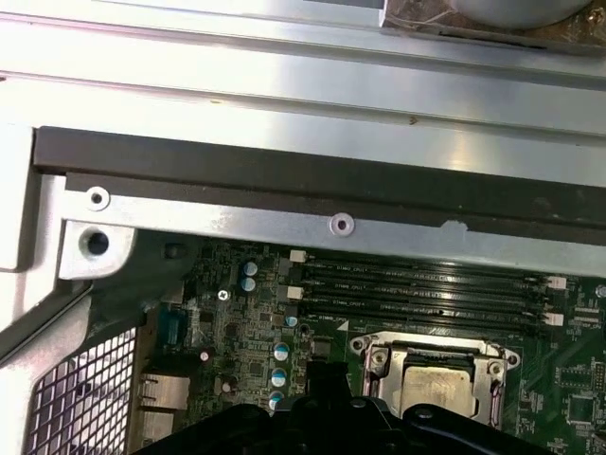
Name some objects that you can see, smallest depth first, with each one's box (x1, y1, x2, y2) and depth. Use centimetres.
1. silver screw: [415, 408, 433, 419], 10.6 cm
2. silver screw: [372, 352, 385, 365], 21.8 cm
3. black memory slot: [300, 300, 543, 336], 22.1 cm
4. green computer motherboard: [152, 240, 606, 455], 22.2 cm
5. black memory slot: [302, 280, 543, 313], 22.3 cm
6. black memory slot: [303, 259, 539, 293], 22.3 cm
7. silver screw: [596, 284, 606, 298], 22.5 cm

